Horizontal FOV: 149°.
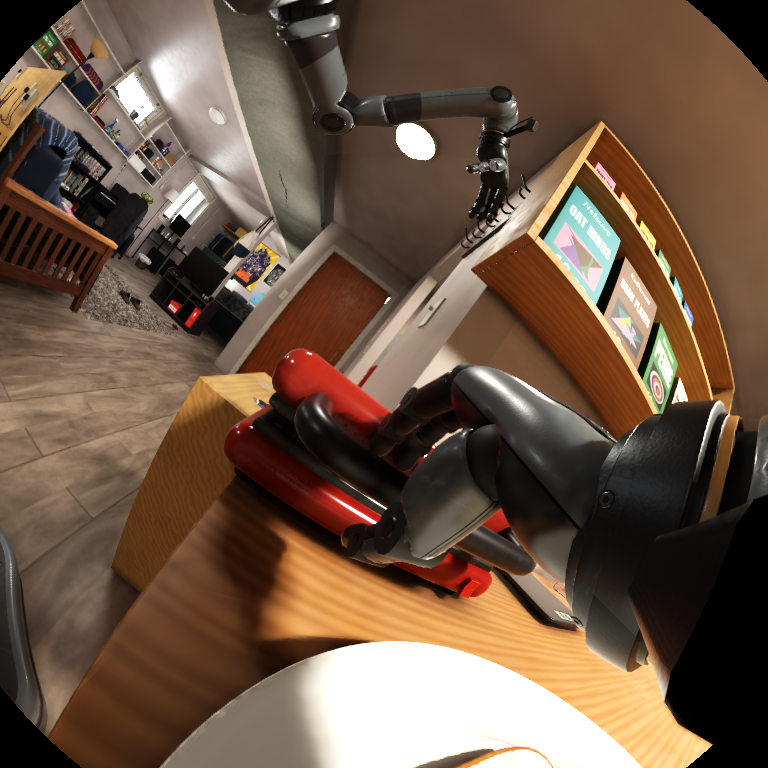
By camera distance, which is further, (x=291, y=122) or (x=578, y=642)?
(x=291, y=122)

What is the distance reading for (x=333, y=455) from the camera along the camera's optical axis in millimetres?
144

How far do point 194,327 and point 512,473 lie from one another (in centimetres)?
435.9

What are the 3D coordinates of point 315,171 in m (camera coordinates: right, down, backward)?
(-0.612, -1.899, -2.107)

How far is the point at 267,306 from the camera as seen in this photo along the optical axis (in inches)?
129.74

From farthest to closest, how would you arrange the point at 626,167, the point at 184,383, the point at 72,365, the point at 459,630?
the point at 184,383, the point at 72,365, the point at 626,167, the point at 459,630

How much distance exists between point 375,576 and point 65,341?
2.03 meters

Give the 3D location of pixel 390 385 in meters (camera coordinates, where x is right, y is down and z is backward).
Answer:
(0.016, 0.004, -0.729)

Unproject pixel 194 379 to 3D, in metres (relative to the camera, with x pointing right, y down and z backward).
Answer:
(-1.725, -0.041, -2.301)

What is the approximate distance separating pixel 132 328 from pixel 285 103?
7.487ft

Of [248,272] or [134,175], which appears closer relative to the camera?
[134,175]

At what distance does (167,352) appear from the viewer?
2262mm

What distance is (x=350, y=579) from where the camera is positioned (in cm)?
18.6

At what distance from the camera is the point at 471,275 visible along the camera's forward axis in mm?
793

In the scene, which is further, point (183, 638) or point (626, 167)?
point (626, 167)

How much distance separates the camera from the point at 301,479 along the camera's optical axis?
8.07 inches

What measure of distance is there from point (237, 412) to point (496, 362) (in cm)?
53.3

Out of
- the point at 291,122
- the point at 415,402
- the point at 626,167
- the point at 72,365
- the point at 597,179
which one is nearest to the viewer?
the point at 415,402

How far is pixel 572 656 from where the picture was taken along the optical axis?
209mm

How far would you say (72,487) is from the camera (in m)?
0.54

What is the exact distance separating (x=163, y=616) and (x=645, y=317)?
2.683ft

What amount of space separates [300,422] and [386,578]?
0.555 feet

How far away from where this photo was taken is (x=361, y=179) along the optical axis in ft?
7.36
